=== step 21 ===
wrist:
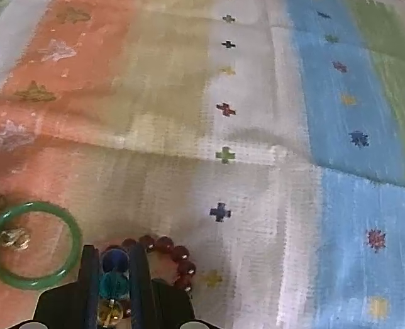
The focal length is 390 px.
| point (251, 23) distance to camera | 0.472m |
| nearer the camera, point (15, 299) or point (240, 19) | point (15, 299) |
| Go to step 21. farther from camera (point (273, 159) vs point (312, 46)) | point (312, 46) |
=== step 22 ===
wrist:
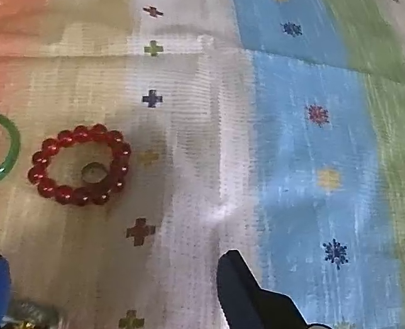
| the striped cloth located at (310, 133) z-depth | 0.308m |
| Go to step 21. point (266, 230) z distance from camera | 0.297m |
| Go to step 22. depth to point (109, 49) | 0.324m |
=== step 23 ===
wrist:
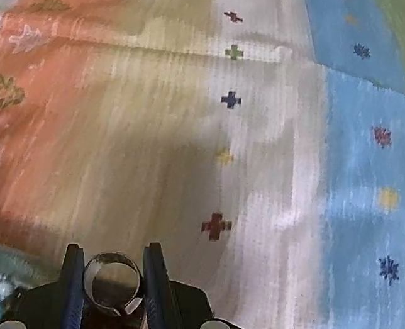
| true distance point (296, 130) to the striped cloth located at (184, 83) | 0.099m |
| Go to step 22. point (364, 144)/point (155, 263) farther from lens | point (364, 144) |
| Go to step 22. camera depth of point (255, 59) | 0.331m |
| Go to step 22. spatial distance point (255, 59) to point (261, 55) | 0.010m |
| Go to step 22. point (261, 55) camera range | 0.335m |
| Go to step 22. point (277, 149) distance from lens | 0.294m |
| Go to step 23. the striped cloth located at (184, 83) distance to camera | 0.318m |
